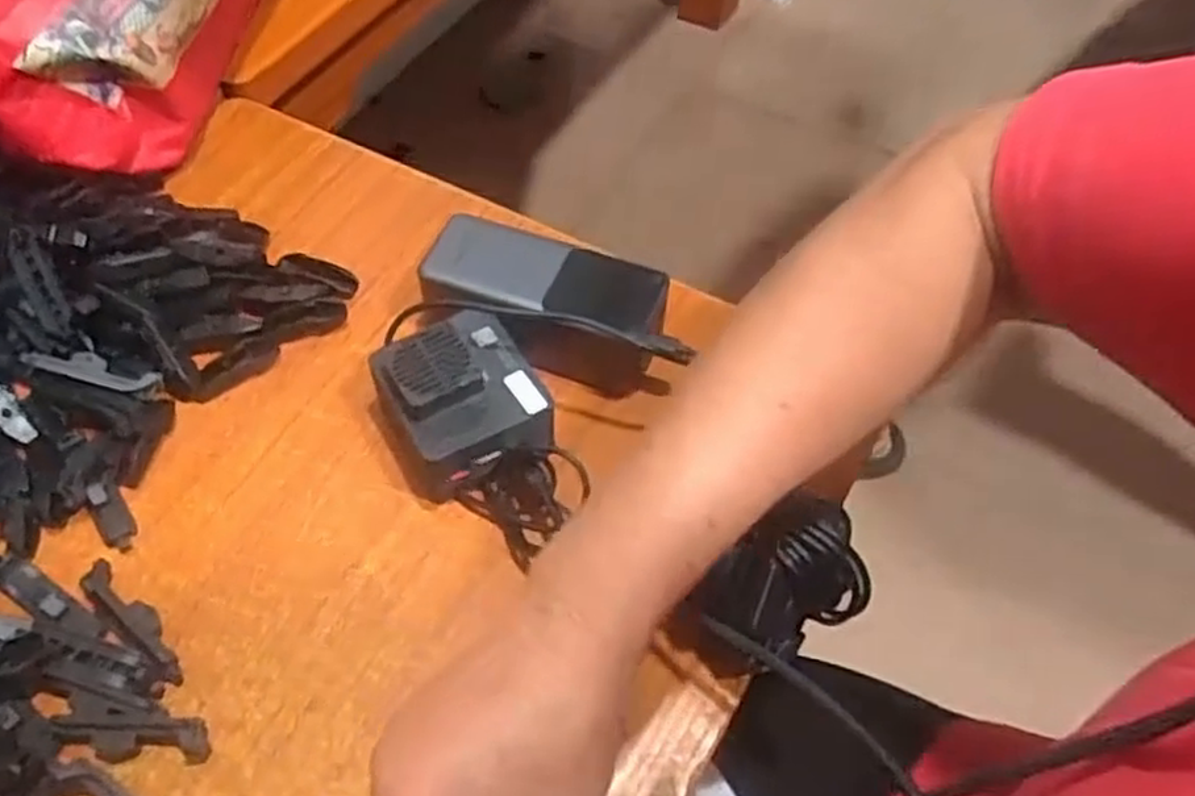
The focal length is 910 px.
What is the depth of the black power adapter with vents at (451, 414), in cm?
46.7
